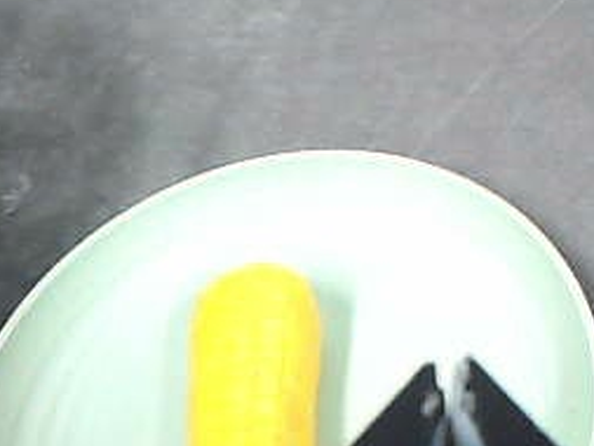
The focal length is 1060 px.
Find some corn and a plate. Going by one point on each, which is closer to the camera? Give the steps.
Corn: pixel (257, 329), depth: about 32.5 cm
Plate: pixel (423, 268), depth: about 37.6 cm
Comparison: 32.5 < 37.6
Closer: corn
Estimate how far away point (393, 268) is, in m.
0.38
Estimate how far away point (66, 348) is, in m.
0.36
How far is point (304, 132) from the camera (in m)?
0.44
